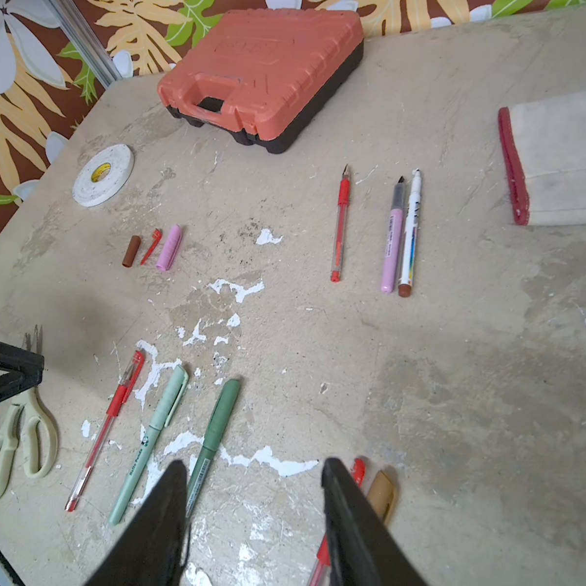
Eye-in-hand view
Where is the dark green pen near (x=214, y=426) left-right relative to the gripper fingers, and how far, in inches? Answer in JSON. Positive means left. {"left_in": 1.1}
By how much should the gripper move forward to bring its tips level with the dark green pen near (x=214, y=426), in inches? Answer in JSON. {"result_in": 5.6}
